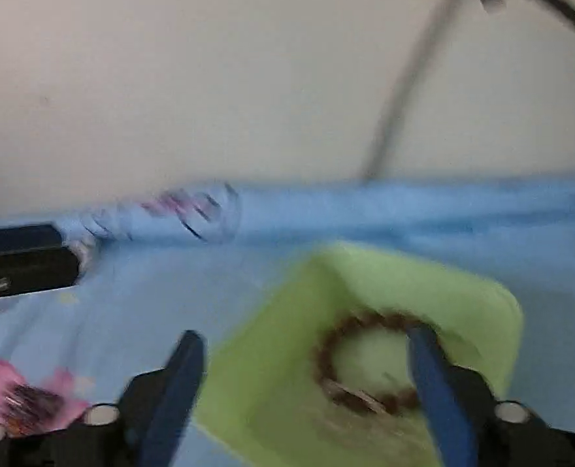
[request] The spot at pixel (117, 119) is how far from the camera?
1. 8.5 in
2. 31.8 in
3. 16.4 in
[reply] 3
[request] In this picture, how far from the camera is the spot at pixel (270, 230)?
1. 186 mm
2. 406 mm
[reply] 2
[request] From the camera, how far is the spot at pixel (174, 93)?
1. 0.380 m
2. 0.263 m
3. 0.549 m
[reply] 1
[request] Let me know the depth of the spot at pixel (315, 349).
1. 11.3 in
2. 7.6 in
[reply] 1
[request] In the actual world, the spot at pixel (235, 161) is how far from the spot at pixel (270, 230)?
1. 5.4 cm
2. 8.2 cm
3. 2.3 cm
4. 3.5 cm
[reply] 2
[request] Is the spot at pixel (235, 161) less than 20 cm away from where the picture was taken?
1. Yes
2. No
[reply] 2
